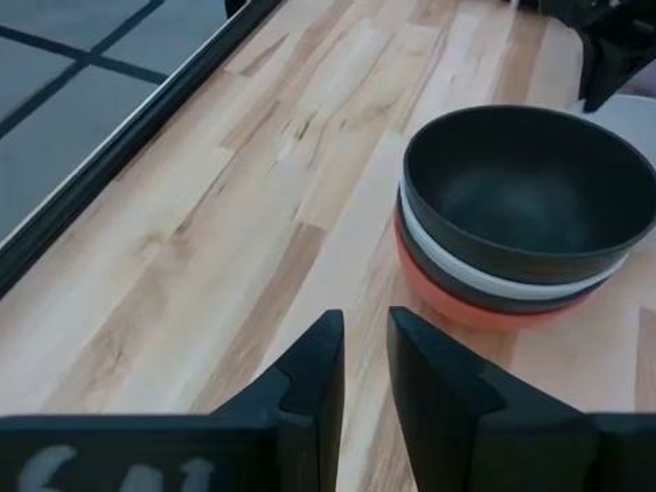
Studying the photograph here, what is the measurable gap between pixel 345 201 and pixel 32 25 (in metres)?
2.530

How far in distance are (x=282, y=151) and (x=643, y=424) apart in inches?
17.72

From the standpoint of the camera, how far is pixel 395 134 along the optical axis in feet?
1.571

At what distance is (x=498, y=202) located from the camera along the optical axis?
0.342m

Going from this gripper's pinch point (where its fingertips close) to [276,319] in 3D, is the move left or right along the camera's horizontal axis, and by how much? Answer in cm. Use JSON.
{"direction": "left", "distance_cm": 5.0}

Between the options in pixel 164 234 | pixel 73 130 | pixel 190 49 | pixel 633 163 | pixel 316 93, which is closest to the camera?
pixel 633 163

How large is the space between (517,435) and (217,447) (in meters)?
0.033

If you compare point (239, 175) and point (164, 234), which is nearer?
point (164, 234)

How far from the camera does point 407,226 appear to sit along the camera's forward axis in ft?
0.954

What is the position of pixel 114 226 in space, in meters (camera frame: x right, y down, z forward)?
(-0.200, -0.018, 0.409)

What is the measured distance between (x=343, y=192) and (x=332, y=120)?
10.4 cm

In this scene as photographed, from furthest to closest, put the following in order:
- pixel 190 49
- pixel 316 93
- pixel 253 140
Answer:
pixel 190 49 → pixel 316 93 → pixel 253 140

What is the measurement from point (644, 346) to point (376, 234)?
229 mm

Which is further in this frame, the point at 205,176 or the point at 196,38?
the point at 196,38

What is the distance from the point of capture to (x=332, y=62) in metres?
0.551

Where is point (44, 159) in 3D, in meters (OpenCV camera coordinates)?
(-1.069, -0.327, 1.643)

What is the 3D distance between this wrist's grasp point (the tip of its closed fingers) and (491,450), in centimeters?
5.7

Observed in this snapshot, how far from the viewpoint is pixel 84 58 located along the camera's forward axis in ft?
6.587

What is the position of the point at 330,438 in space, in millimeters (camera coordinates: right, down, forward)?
(0, 30, 68)

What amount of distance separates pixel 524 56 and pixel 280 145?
0.337 meters

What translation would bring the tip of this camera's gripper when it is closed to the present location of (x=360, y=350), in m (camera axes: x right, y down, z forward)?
(0.016, 0.061, 0.233)

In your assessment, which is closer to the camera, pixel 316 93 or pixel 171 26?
pixel 316 93

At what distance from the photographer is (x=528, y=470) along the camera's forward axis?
0.153ft

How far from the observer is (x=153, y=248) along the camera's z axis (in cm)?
39.5

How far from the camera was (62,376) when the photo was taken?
33.0 cm

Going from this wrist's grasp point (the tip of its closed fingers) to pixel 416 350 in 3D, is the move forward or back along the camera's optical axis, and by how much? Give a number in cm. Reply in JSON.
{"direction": "back", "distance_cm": 2.9}

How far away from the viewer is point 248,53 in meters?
0.562
